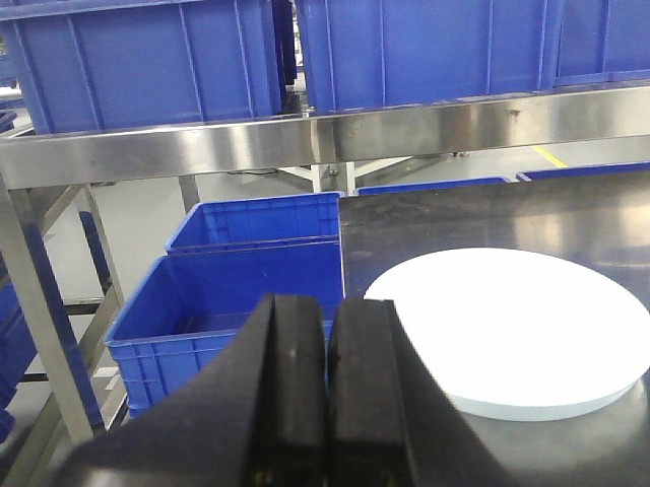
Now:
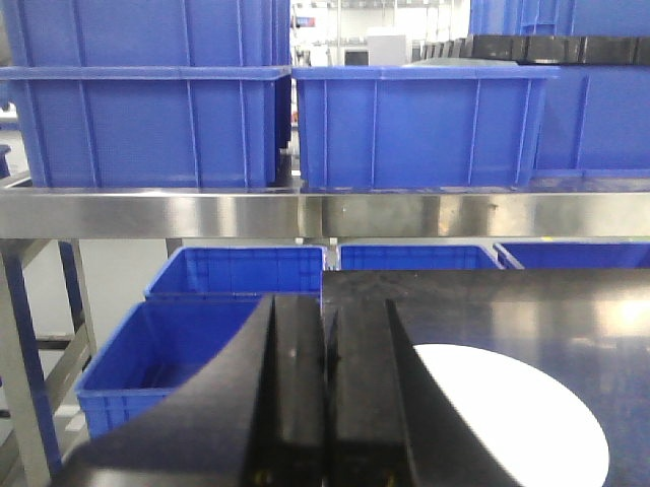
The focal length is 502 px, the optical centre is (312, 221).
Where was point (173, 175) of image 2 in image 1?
[176, 110]
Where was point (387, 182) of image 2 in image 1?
[400, 98]
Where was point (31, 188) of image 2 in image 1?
[35, 136]
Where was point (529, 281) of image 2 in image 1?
[557, 189]
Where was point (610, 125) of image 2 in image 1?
[637, 21]
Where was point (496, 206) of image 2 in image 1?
[518, 112]
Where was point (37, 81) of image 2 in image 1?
[25, 20]
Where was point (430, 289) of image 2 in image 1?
[452, 205]
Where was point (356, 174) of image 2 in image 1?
[367, 92]
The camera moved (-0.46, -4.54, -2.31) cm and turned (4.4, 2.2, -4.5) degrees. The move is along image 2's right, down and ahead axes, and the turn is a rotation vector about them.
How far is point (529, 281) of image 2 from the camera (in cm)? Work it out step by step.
Same point in image 1: (557, 189)
Lens distortion: small
With the camera's turn undone = (557, 189) rotated by (-4.4, -2.2, 4.5) degrees = (534, 246)
Disparity in y = 246 − 281 = -35 px
Pixels from centre = 246 − 221 = 25 px
Depth = (focal length × move down − pixels from centre × move ahead) ÷ disparity = (502 × (-4.54) − 25 × (-2.31)) ÷ (-35) = (-2279.08 − (-57.75)) ÷ (-35) = -2221.33 ÷ (-35) = 63.5 cm
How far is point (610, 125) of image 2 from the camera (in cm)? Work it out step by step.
Same point in image 1: (637, 21)
Lens distortion: small
With the camera's turn undone = (637, 21) rotated by (-4.4, -2.2, 4.5) degrees = (615, 92)
Disparity in y = 92 − 125 = -33 px
Pixels from centre = 92 − 221 = -129 px
Depth = (focal length × move down − pixels from centre × move ahead) ÷ disparity = (502 × (-4.54) − (-129) × (-2.31)) ÷ (-33) = (-2279.08 − 297.99) ÷ (-33) = -2577.07 ÷ (-33) = 78.1 cm
